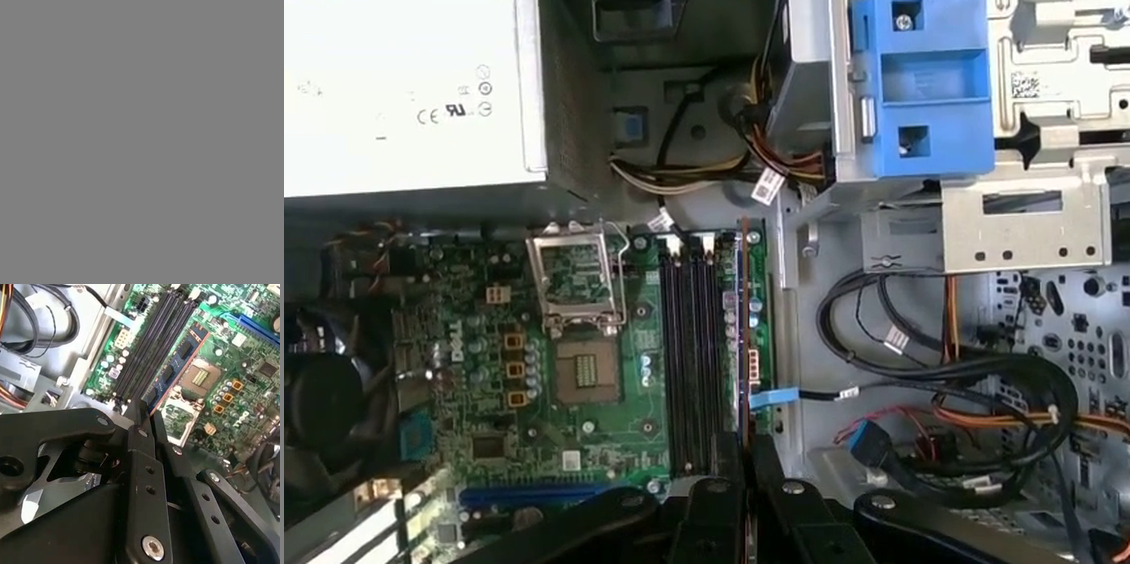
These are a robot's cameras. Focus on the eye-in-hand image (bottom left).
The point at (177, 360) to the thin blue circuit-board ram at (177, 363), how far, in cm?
0.3 centimeters
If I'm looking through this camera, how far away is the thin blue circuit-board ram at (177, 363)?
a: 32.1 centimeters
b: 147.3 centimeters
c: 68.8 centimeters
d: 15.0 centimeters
d
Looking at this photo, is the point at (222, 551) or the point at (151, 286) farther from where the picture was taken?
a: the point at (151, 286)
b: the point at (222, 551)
a
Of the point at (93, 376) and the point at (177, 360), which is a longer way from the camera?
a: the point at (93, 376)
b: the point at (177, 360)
a
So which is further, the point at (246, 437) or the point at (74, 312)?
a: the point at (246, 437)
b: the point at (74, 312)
a
